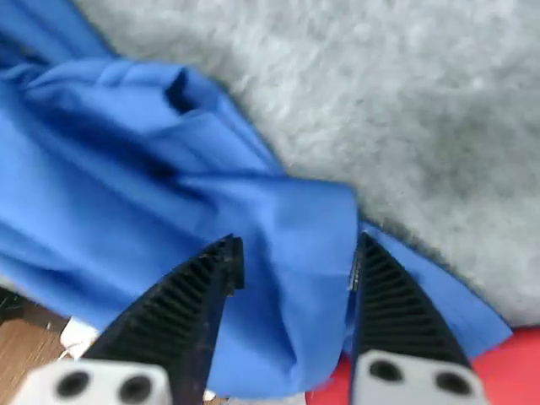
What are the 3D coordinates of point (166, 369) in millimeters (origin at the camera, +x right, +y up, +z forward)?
(-20, -36, 80)

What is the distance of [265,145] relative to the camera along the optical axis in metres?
0.137

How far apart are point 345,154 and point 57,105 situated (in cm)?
10.0

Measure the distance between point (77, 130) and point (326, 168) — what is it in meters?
0.089

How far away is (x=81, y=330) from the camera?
9.60 inches

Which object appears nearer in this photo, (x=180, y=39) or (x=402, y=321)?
(x=402, y=321)

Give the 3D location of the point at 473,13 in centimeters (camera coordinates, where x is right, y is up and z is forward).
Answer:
(5.4, 4.7, 9.9)

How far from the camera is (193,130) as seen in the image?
13.4 cm

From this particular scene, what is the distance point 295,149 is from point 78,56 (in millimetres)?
79

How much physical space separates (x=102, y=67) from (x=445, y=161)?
11.8cm

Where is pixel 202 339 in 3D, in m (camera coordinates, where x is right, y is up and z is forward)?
(-0.015, -0.035, 0.095)

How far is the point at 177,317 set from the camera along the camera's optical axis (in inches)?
3.74

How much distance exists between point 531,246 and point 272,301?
4.03 inches

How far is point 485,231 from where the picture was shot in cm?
14.5

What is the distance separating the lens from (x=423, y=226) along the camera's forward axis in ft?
0.486

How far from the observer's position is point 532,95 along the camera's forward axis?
10.9 centimetres

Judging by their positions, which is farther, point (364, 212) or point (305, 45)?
point (364, 212)

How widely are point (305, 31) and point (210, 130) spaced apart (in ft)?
0.151

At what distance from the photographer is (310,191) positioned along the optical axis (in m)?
0.141

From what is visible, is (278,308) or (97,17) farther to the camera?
(278,308)

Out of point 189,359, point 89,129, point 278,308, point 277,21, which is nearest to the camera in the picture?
point 189,359

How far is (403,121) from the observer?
0.397 ft

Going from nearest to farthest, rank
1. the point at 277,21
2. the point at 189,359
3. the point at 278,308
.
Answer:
the point at 189,359, the point at 277,21, the point at 278,308
